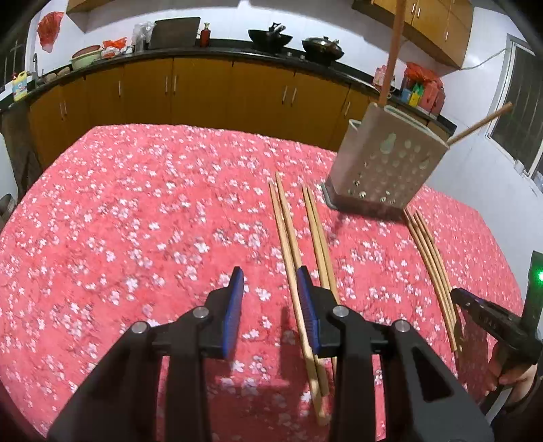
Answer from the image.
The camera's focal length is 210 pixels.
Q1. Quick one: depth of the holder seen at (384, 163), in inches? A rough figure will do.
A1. 8 inches or so.

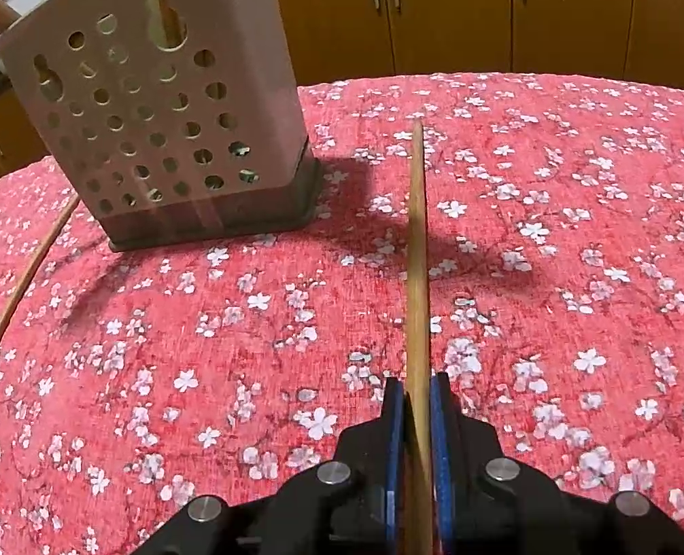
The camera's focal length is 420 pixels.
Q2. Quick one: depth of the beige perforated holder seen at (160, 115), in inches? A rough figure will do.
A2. 6 inches or so.

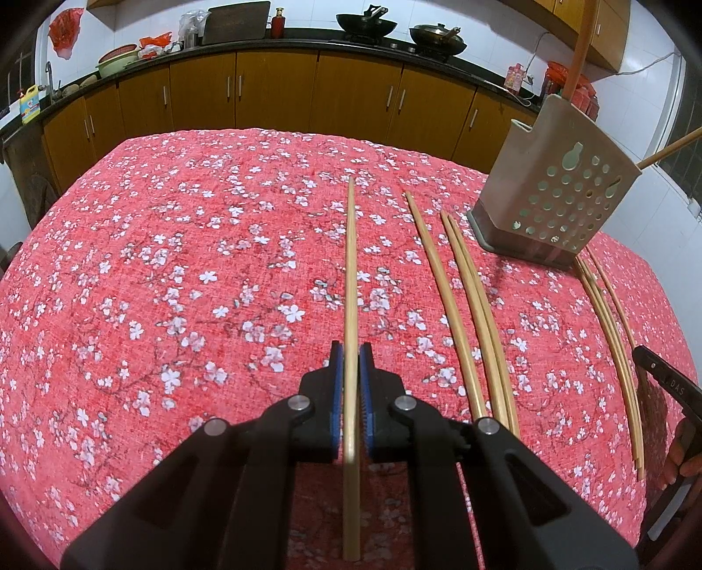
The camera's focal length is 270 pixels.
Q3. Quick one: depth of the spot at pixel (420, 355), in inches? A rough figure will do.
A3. 5 inches or so.

